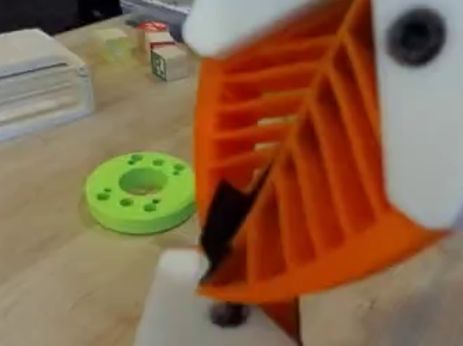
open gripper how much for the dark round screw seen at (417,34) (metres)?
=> 0.012 metres
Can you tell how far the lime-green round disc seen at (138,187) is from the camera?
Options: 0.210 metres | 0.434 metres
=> 0.434 metres
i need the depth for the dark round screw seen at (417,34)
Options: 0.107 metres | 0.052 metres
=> 0.107 metres
